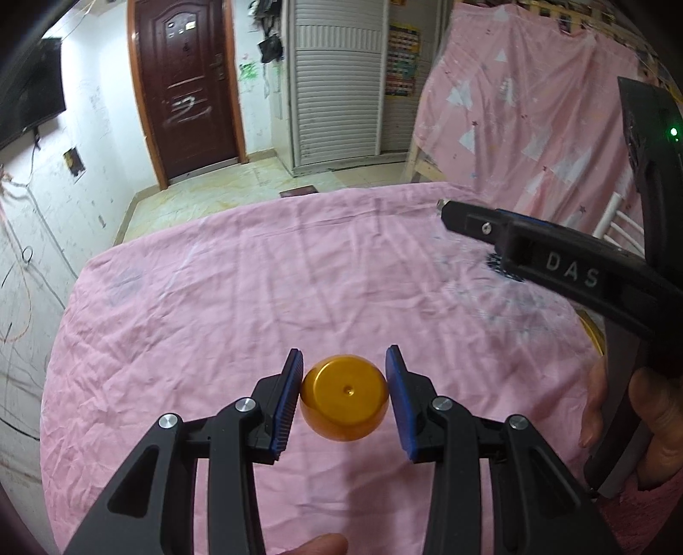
### What's the range from the camera to the round amber-gold plastic cap at (344, 397)?
A: 0.10 meters
B: 0.17 meters
A

### What's the range from the camera to the surface at (561, 334)?
A: 0.18 meters
B: 0.50 meters
C: 0.30 meters
D: 0.82 meters
A

### What's the range from the camera to the surface at (454, 143)?
A: 0.77 meters
B: 1.22 meters
C: 0.49 meters
B

### What's the range from the camera to the surface at (430, 193)?
A: 0.43 meters
B: 0.22 meters
C: 0.31 meters
C

### What's the range from the camera to the surface at (345, 98)?
A: 1.56 meters
B: 2.24 meters
A

### What's the range from the camera to the surface at (194, 109)?
A: 0.86 meters
B: 1.60 meters
B

### At what distance from the camera does the surface at (276, 179) appear?
A: 1.89 meters
B: 0.97 meters
C: 0.25 meters
D: 0.49 meters
A

